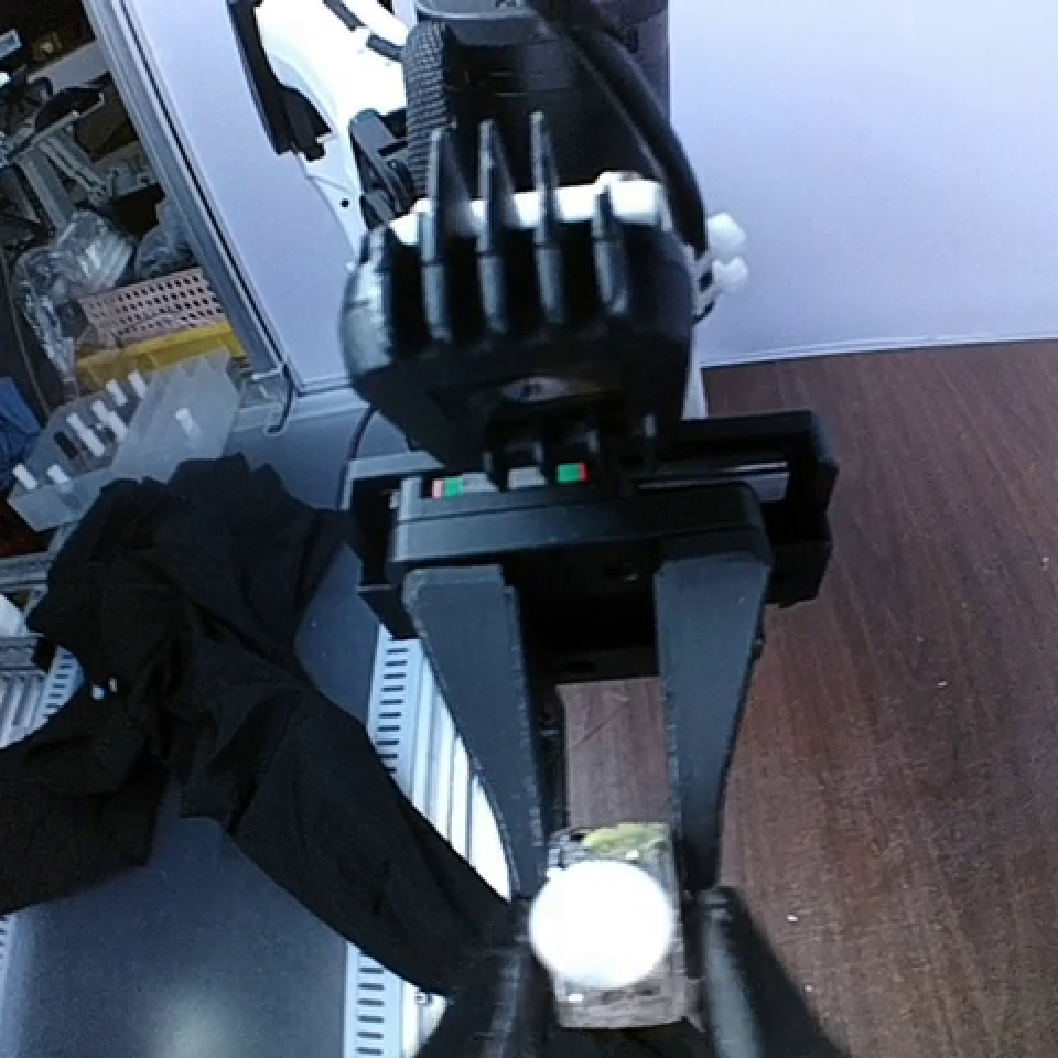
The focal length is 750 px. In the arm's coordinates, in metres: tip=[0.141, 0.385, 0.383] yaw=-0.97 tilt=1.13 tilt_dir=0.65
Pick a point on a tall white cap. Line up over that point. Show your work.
Tall white cap: pixel (600, 929)
Where the gripper would land: (621, 924)
Offset right in the picture: about -0.001 m
Offset up in the picture: about -0.004 m
Picture right, in the arm's axes = (cos(yaw), sin(yaw)) = (cos(-0.97), sin(-0.97)) = (0.565, -0.825)
Picture up, in the arm's axes = (-sin(yaw), cos(yaw)) = (0.825, 0.565)
Move = offset right * picture right + offset up * picture up = -0.001 * (0.565, -0.825) + (-0.004) * (0.825, 0.565) = (-0.004, -0.001) m
Goal = tip + move = (0.141, 0.385) + (-0.004, -0.001) = (0.137, 0.384) m
Distance to move = sqrt((-0.004)^2 + (-0.001)^2) = 0.004 m
Lined up before moving (within 0.02 m)? 0.004 < 0.02, so yes
